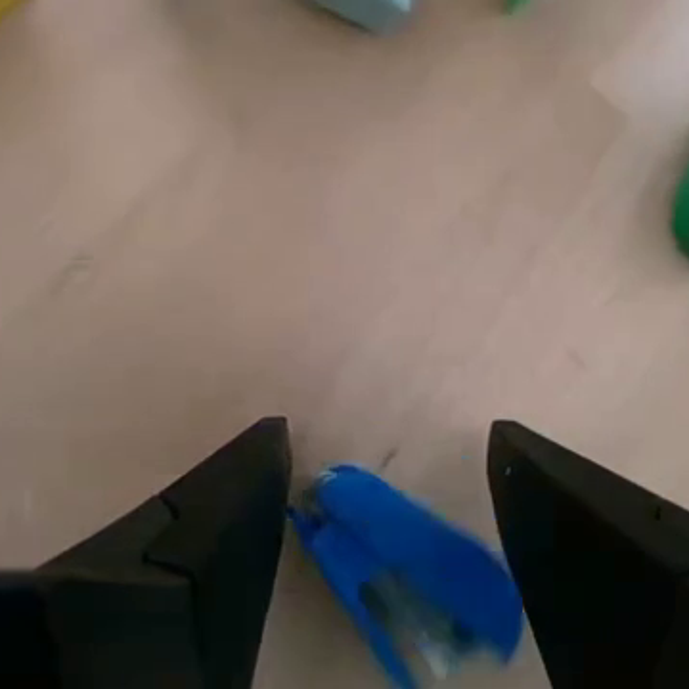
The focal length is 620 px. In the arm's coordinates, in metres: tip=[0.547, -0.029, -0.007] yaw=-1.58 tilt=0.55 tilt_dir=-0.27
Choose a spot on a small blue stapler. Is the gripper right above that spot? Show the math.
Small blue stapler: pixel (422, 584)
Where the gripper would land: (391, 449)
Gap right in the image ≈ 0.002 m
Gap up in the image ≈ -0.021 m
Image right, in the arm's axes = (cos(yaw), sin(yaw)) = (cos(-1.58), sin(-1.58)) = (-0.009, -1.000)
Image up, in the arm's axes = (-sin(yaw), cos(yaw)) = (1.000, -0.009)
Move = gap right × image right + gap up × image up = 0.002 × (-0.009, -1.000) + (-0.021) × (1.000, -0.009) = (-0.021, -0.002) m
New position = tip + move = (0.547, -0.029) + (-0.021, -0.002) = (0.526, -0.031) m
Distance to move = √((-0.021)² + (-0.002)²) = 0.021 m
Lined up (within 0.02 m)? 0.021 ≥ 0.02, so no
